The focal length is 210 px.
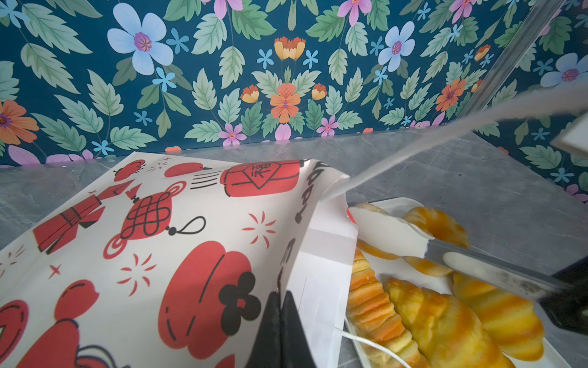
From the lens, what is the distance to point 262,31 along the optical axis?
365 millimetres

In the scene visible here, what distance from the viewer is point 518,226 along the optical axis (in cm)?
36.6

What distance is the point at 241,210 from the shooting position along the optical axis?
141 mm

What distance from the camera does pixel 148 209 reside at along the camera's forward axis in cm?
16.3

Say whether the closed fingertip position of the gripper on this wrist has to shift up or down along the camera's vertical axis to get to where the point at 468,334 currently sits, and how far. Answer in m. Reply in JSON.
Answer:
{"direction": "down", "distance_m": 0.081}

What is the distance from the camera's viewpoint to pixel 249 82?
16.23 inches

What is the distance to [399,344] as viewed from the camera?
20.5 centimetres

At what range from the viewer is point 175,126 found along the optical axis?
0.42m

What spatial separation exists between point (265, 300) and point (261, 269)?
0.050ft

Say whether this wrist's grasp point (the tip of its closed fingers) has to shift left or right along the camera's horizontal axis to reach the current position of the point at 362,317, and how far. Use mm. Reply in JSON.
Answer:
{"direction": "right", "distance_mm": 88}

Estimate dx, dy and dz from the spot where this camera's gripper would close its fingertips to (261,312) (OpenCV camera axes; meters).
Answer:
(-0.010, 0.008, 0.009)

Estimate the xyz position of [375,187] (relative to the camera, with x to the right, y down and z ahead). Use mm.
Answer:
(183, 1, 404)

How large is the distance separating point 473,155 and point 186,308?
67.6 cm

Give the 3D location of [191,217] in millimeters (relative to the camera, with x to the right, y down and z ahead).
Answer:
(-64, 20, 146)

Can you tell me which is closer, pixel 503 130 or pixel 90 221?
pixel 90 221

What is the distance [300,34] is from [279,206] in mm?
375

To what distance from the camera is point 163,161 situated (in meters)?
0.23

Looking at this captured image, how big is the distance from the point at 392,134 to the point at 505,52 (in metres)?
0.35

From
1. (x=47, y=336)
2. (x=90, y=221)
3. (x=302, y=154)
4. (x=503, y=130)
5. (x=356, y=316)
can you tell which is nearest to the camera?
(x=47, y=336)

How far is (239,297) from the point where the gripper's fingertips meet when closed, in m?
0.03

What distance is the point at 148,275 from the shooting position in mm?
126

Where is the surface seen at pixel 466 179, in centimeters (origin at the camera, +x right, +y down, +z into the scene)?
(40.2, -1.6, 44.5)

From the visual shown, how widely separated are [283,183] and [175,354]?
0.348 ft

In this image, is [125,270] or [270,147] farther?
[270,147]

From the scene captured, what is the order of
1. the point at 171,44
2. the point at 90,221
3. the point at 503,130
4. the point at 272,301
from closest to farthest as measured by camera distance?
the point at 272,301 < the point at 90,221 < the point at 171,44 < the point at 503,130

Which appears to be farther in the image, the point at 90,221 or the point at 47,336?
the point at 90,221

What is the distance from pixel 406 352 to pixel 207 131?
1.515 feet
